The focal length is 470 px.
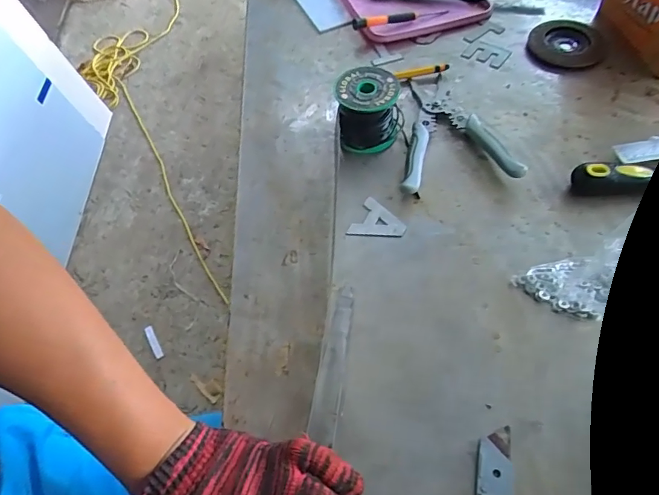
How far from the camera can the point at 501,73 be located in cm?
61.0

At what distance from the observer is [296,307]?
1.452 ft

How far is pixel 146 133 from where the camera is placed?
1.712 metres

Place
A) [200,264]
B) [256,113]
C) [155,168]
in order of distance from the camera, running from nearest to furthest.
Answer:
[256,113] < [200,264] < [155,168]

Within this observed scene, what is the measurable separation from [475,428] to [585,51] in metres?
0.517

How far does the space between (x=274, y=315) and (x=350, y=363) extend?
8.4 centimetres

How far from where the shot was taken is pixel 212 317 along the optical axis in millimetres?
1287

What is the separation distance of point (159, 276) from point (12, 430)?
40.08 inches

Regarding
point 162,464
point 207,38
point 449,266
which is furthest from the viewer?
point 207,38

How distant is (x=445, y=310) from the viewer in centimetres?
42.8

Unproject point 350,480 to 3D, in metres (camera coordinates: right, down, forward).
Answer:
(0.014, 0.159, 0.320)

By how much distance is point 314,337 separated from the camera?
0.424m

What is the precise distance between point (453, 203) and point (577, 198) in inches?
5.07

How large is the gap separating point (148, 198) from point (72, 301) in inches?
51.96

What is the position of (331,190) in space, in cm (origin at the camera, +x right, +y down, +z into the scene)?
(0.2, -6.3, 51.8)

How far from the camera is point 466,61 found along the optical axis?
24.91 inches

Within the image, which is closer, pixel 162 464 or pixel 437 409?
pixel 162 464

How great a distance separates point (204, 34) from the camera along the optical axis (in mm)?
1945

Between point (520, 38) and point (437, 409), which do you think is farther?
point (520, 38)

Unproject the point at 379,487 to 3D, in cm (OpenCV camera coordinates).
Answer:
(3.8, 18.3, 35.8)

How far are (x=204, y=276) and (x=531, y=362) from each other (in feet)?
3.630

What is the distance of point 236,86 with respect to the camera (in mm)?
1797

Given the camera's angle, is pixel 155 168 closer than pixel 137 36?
Yes
